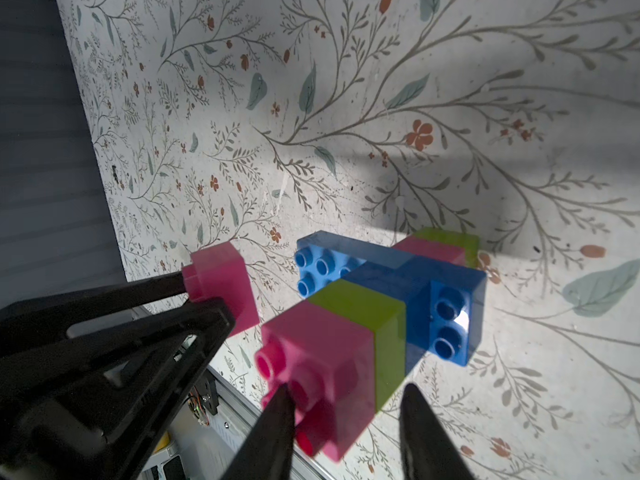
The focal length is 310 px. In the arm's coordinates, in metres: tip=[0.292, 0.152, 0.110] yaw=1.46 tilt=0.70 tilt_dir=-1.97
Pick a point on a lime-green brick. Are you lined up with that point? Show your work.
Lime-green brick: pixel (369, 308)
Going straight down, the gripper lands at: (353, 400)
Offset right in the picture ≈ -0.006 m, ignoring height (the point only appears right of the landing spot because of the viewpoint)
Offset up in the picture ≈ 0.020 m
Picture right, in the arm's axes = (cos(yaw), sin(yaw)) = (cos(1.46), sin(1.46)) = (0.111, 0.994)
Picture up, in the arm's axes = (-sin(yaw), cos(yaw)) = (-0.994, 0.111)
Move = offset right × picture right + offset up × picture up = -0.006 × (0.111, 0.994) + 0.020 × (-0.994, 0.111) = (-0.021, -0.004) m
Target = tip + move = (0.292, 0.152) + (-0.021, -0.004) = (0.271, 0.148) m
Length of the move = √((-0.021)² + (-0.004)²) = 0.021 m
Lined up (within 0.02 m)? 0.021 ≥ 0.02, so no
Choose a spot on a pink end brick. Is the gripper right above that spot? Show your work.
Pink end brick: pixel (316, 352)
Going straight down, the gripper lands at: (353, 400)
Offset right in the picture ≈ -0.006 m
Offset up in the picture ≈ 0.018 m
Picture right, in the arm's axes = (cos(yaw), sin(yaw)) = (cos(1.46), sin(1.46)) = (0.111, 0.994)
Picture up, in the arm's axes = (-sin(yaw), cos(yaw)) = (-0.994, 0.111)
Move = offset right × picture right + offset up × picture up = -0.006 × (0.111, 0.994) + 0.018 × (-0.994, 0.111) = (-0.019, -0.004) m
Target = tip + move = (0.292, 0.152) + (-0.019, -0.004) = (0.273, 0.148) m
Length of the move = √((-0.019)² + (-0.004)²) = 0.019 m
Lined up (within 0.02 m)? 0.019 < 0.02, so yes
